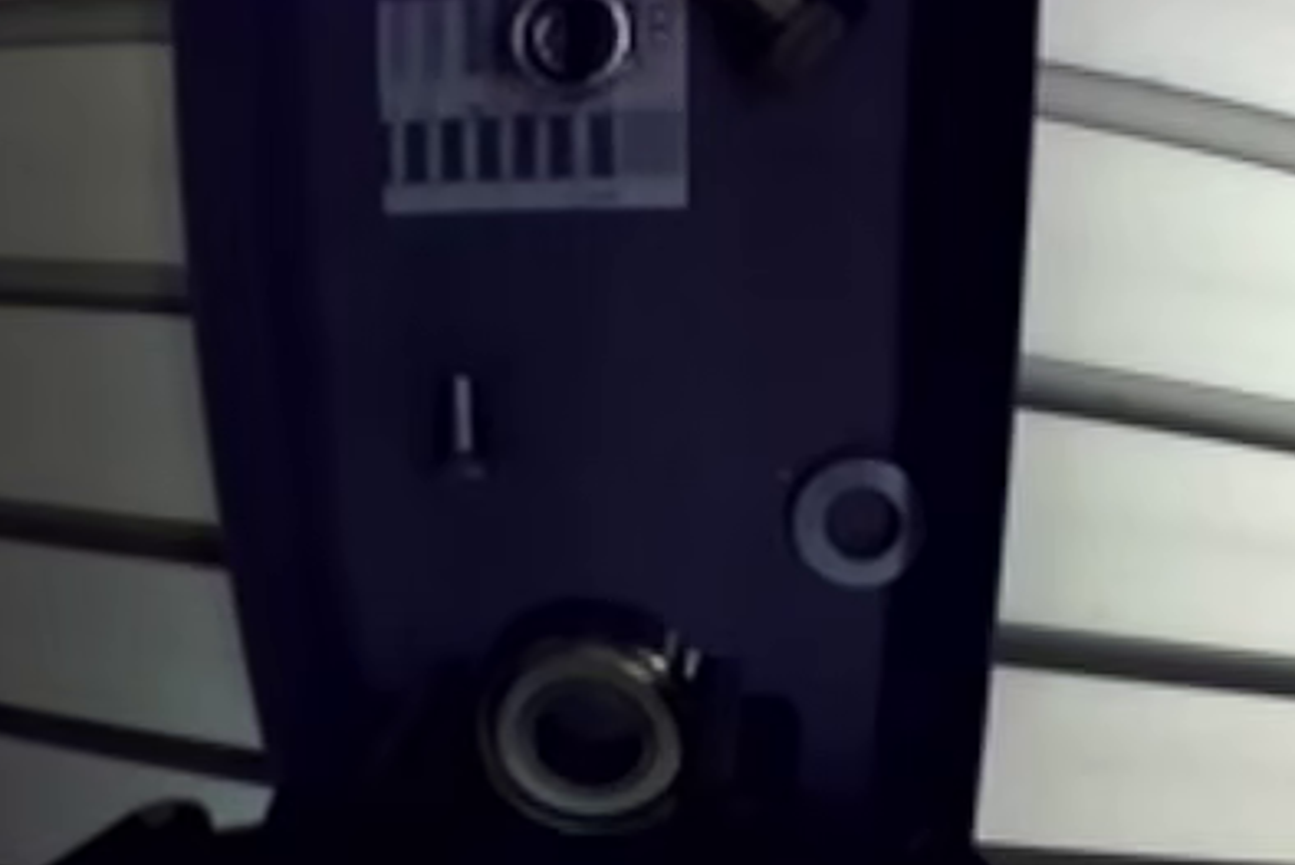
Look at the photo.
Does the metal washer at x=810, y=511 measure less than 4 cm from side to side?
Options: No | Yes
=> Yes
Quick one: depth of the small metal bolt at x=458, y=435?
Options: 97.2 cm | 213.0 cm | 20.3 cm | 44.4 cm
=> 20.3 cm
